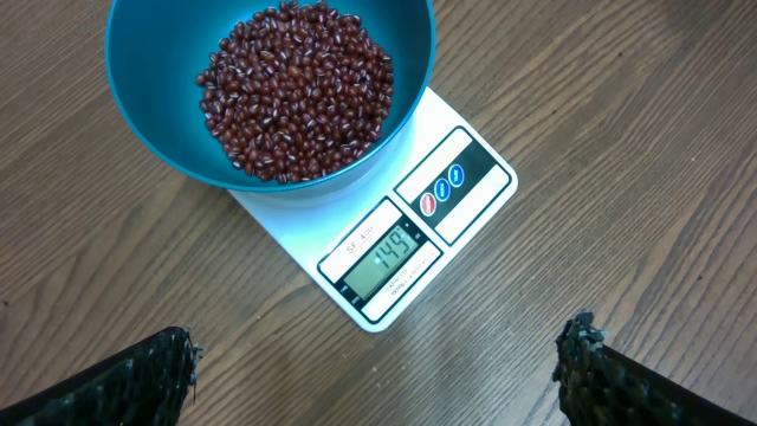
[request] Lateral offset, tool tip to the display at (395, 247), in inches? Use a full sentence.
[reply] In the left-right direction, the display at (395, 247) is displaced from the claw by 0.4 inches right.
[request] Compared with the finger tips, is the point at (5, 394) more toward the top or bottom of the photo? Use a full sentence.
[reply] The point at (5, 394) is nearer the bottom of the photo than the finger tips.
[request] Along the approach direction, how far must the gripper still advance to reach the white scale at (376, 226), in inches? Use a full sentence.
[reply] Projected onto the approach axis, the distance from the fingertips to the white scale at (376, 226) comes to 6.2 inches.
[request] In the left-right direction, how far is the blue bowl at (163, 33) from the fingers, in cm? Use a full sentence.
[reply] The lateral move that lines the hand up with the blue bowl at (163, 33) is 12.8 centimetres left.
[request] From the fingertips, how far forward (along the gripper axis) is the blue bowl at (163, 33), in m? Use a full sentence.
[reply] To be level with the blue bowl at (163, 33), the gripper must still advance 0.178 metres.
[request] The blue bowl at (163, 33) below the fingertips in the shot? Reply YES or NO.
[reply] NO.
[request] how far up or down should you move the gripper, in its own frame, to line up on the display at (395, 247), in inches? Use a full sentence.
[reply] The gripper's vertical error to the display at (395, 247), expressed in its own frame, is 2.5 inches down.
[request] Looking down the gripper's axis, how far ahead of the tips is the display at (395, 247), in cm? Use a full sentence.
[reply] Measured along the approach axis, the fingertips are short of the display at (395, 247) by 15.2 centimetres.
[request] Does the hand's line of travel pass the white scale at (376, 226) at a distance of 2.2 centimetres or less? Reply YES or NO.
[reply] NO.
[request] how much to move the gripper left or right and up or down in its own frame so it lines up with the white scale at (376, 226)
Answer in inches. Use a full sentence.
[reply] In the end effector's frame, pointing the fingers straight at the white scale at (376, 226) calls for a shift of 0.1 inches left and 1.9 inches down.
